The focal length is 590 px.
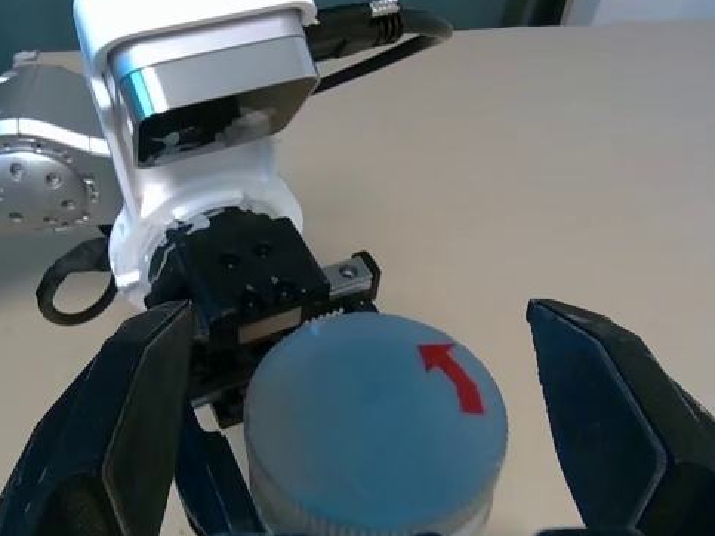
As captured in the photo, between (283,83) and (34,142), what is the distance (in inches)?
4.95

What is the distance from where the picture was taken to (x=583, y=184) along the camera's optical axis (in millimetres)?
524

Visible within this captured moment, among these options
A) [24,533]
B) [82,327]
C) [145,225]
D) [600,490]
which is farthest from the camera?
[82,327]

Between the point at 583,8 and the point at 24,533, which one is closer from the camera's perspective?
the point at 24,533

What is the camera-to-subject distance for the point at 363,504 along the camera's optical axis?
95 mm

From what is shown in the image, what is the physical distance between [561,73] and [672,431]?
27.68 inches

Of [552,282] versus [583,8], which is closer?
[552,282]

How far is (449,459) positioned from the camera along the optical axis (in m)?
0.103

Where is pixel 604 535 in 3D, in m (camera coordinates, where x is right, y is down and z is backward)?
(0.027, 0.029, -0.064)

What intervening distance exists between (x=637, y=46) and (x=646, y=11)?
668mm

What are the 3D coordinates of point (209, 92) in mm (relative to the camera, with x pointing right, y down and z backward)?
(-30, -36, -119)

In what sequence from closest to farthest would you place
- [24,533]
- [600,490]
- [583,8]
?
[24,533] → [600,490] → [583,8]

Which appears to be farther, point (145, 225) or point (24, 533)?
point (145, 225)

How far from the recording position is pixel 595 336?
0.103 meters

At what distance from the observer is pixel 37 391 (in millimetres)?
306

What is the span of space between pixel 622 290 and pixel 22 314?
15.76 inches

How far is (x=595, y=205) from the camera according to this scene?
0.501 m

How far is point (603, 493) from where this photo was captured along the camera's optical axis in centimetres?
9.3

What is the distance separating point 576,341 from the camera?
10.6 cm

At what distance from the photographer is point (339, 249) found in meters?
0.428

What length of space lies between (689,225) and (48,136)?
477 millimetres

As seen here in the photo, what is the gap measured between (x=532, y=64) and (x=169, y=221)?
65.1 cm

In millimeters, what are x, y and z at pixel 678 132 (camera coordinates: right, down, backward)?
(326, -137, -618)
